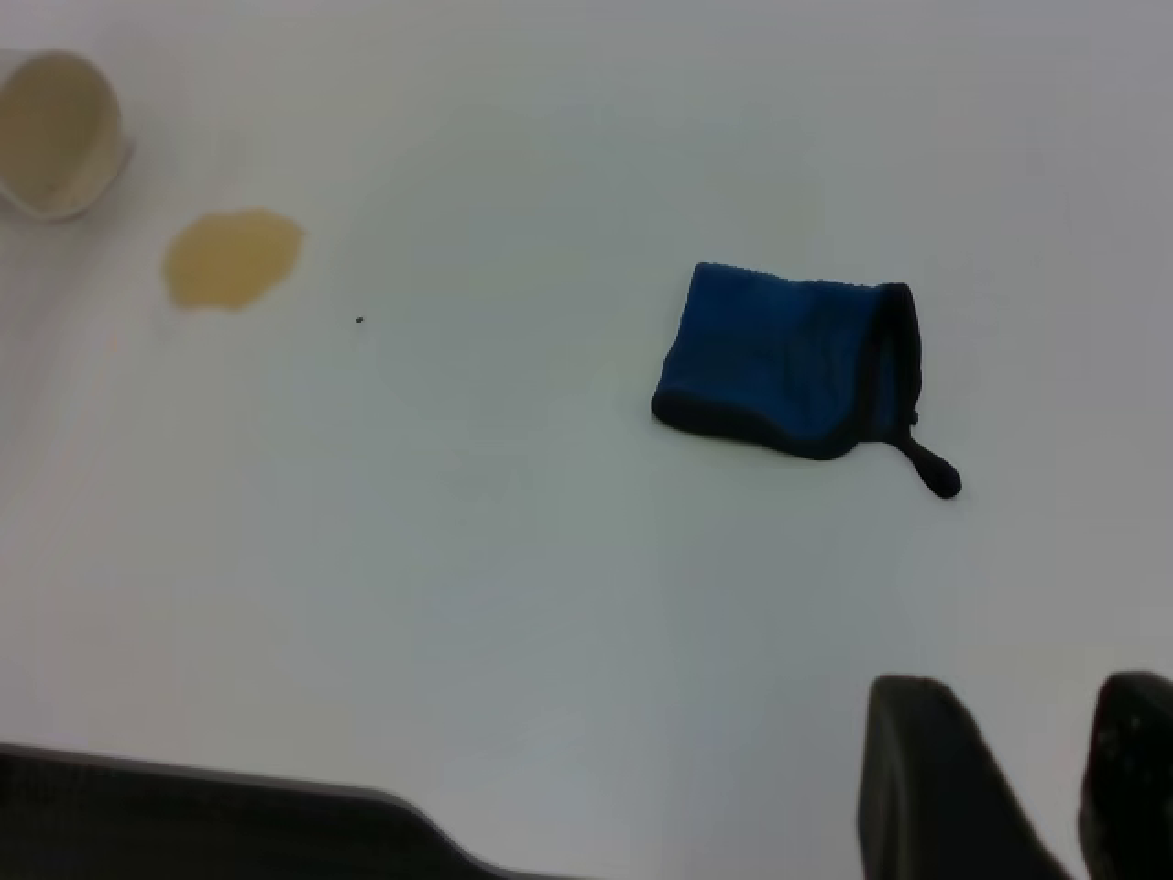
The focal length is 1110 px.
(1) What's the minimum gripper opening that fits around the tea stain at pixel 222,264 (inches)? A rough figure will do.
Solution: 3 in
